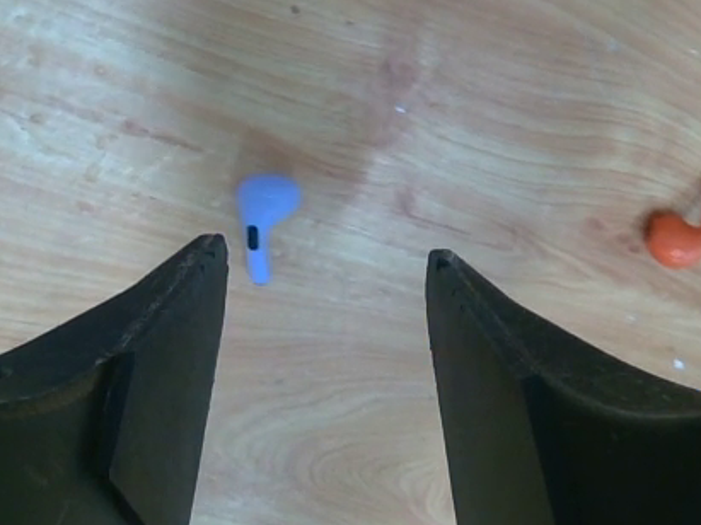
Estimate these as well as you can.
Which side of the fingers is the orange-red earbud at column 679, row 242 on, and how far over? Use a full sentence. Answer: The left/right gap between the gripper fingers and the orange-red earbud at column 679, row 242 measures 0.10 m to the right.
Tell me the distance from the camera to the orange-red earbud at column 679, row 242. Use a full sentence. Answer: The depth of the orange-red earbud at column 679, row 242 is 0.19 m.
